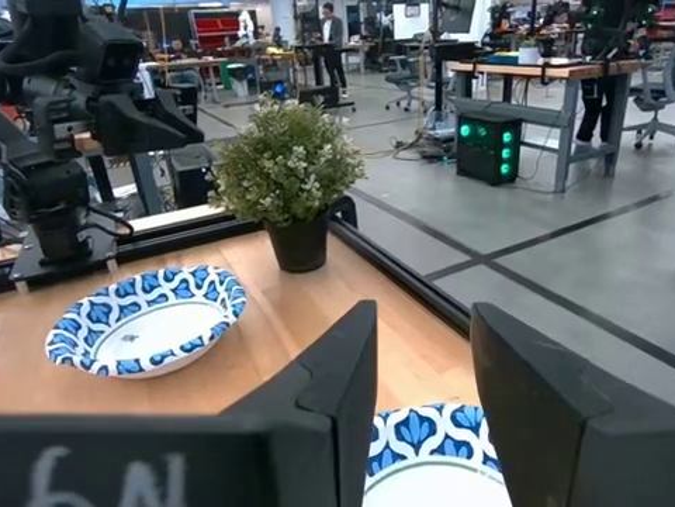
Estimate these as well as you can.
[INFO] pixel column 481, row 469 distance from lens: 0.29 meters
[INFO] pixel column 632, row 342 depth (from camera): 1.72 meters
[INFO] pixel column 89, row 279 range from camera: 0.66 meters
[INFO] lens-to-pixel column 279, row 382 distance: 0.07 meters
[INFO] nearest pick (pixel column 386, row 186, pixel column 464, row 337): Pixel column 464, row 337
[INFO] estimated depth of pixel column 236, row 238: 0.75 meters
[INFO] 3D distance between pixel column 279, row 382 and pixel column 89, row 279: 0.67 meters
